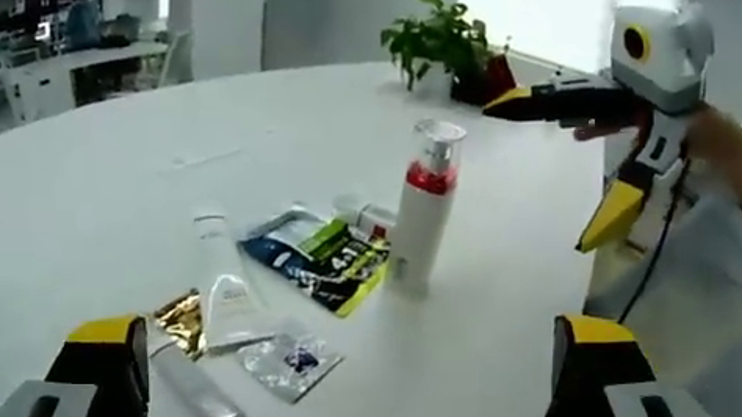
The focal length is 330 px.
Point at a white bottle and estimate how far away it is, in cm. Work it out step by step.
Position in the image: (425, 215)
Edge pixels: (399, 201), (448, 213)
Size in pixels = √((448 - 399)² + (213 - 201)²) = 50 px
True size ≈ 4.3 cm
Depth = focal length × true size / size in pixels = 330 × 4.3 / 50 = 28.4 cm
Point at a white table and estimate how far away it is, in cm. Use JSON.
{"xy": [79, 171], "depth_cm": 43.7}
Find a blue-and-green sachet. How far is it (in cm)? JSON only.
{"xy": [320, 254], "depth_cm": 34.9}
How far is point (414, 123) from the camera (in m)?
0.800
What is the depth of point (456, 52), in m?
0.933
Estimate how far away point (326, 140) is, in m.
0.650
